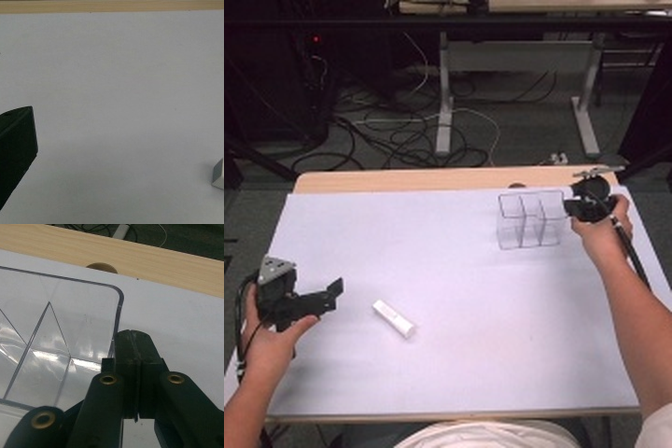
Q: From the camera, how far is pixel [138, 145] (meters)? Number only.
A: 0.194
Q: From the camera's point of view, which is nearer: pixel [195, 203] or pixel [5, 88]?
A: pixel [195, 203]
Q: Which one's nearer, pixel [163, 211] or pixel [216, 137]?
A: pixel [163, 211]
